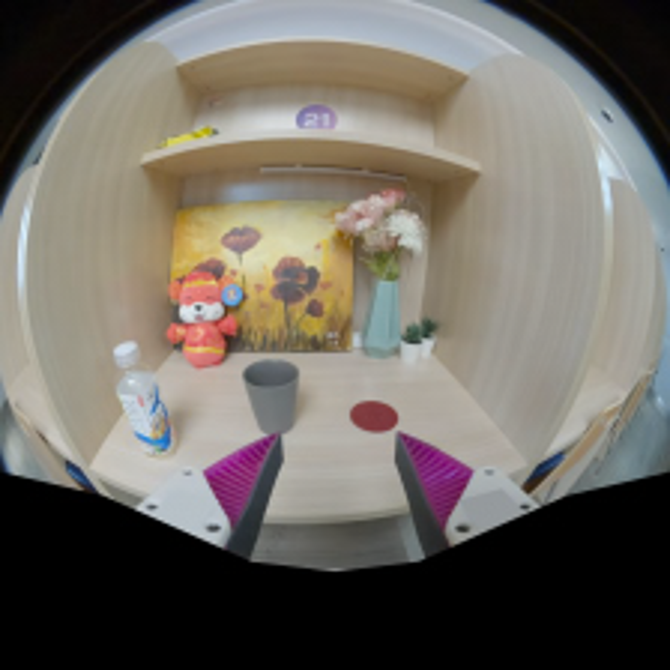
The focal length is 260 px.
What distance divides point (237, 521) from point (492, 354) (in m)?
0.402

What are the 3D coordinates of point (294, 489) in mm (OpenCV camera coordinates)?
(-42, 161, 235)

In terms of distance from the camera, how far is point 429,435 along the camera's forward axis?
32.1 centimetres

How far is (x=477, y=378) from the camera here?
1.289 feet

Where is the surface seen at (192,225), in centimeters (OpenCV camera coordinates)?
(-31.2, -23.7, 47.5)

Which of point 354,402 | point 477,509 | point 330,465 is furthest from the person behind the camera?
point 354,402

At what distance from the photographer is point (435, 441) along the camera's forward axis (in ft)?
1.016

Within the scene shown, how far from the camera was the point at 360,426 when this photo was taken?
0.338 meters

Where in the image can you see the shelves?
[309,154]

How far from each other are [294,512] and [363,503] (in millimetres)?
69

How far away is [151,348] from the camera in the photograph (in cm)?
41.3

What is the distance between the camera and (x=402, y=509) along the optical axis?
0.711ft

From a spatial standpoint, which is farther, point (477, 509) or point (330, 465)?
point (330, 465)

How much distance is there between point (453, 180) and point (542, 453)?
1.665 feet

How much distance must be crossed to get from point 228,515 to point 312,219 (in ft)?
1.788

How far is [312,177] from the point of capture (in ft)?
1.636

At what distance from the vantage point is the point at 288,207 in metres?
0.503

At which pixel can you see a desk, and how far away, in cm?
[330, 456], 28.6 cm

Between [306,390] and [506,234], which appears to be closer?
[506,234]
